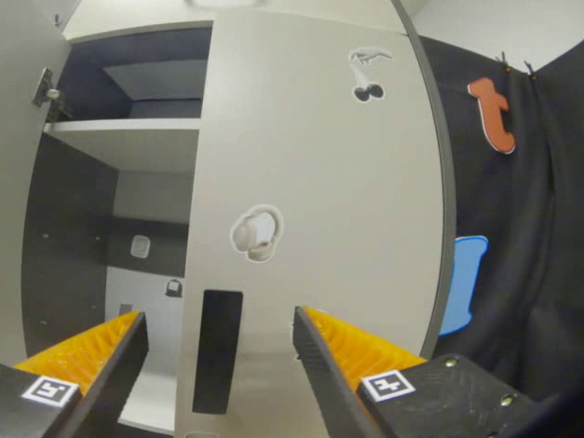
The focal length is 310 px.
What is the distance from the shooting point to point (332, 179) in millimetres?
270

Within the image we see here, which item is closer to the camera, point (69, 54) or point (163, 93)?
point (69, 54)

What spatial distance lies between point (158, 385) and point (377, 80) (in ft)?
2.05

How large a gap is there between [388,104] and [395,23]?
0.555ft

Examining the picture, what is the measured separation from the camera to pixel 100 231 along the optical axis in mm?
483

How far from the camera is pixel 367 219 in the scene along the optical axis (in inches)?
10.70

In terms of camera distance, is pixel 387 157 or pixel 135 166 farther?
pixel 135 166

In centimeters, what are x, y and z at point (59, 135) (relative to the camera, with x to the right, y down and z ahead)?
(-31.3, -12.6, 30.0)

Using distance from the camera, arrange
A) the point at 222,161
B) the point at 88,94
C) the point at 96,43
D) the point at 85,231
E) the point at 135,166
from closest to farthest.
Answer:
the point at 222,161, the point at 96,43, the point at 88,94, the point at 85,231, the point at 135,166

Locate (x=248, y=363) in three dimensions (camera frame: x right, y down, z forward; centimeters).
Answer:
(-3.1, 15.1, 24.2)

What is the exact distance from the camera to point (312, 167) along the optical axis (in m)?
0.27

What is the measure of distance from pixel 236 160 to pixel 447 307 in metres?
0.69

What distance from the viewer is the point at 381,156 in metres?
0.28

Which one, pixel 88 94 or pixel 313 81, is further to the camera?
pixel 88 94

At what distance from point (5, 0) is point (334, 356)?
0.46 m

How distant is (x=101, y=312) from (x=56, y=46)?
56.8 cm

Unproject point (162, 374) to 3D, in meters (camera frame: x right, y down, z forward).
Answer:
(-0.224, 0.352, 0.470)

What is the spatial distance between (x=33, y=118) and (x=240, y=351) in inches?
15.28

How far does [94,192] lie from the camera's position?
444mm

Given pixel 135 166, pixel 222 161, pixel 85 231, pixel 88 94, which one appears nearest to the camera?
pixel 222 161

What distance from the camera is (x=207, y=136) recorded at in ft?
0.84

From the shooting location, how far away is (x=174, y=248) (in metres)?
0.55

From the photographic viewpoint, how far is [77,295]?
40.9cm
